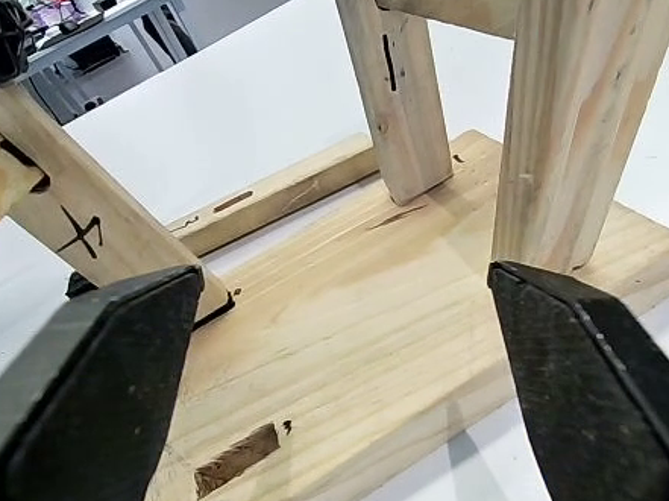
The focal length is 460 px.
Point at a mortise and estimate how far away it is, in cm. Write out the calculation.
Position in the image: (231, 463)
Edge pixels: (196, 487), (276, 433)
Size in the image = sqrt((276 - 196)**2 + (487 - 433)**2) = 97 px
Real size ~ 3.6 cm
Distance from the camera = focal length * real size / size in the image = 460 * 3.6 / 97 = 17.1 cm
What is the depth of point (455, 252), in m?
0.218
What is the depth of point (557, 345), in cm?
7.4
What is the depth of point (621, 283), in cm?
17.2
